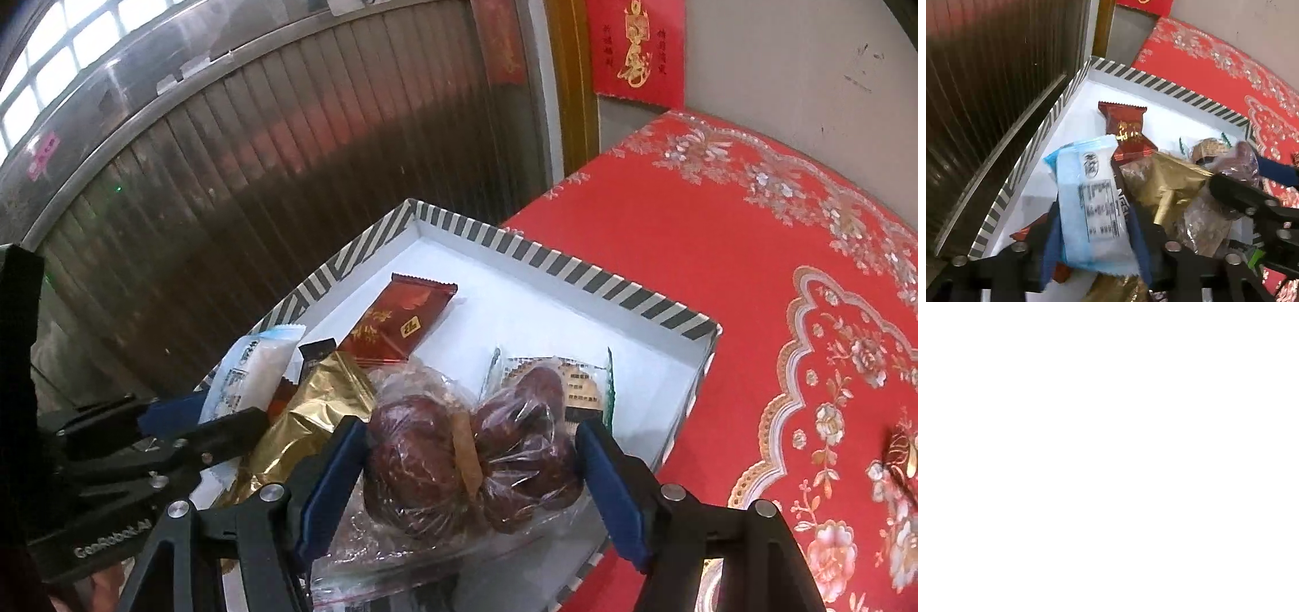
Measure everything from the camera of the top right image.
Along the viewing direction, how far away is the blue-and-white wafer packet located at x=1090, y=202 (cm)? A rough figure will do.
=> around 11 cm
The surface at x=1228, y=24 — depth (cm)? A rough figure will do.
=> around 49 cm
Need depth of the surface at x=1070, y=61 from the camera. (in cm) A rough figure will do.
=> around 60 cm
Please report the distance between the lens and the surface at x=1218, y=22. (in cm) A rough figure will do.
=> around 50 cm
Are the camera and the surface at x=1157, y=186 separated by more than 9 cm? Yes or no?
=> yes
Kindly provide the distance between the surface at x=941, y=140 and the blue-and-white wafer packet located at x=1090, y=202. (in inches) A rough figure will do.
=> around 10 in
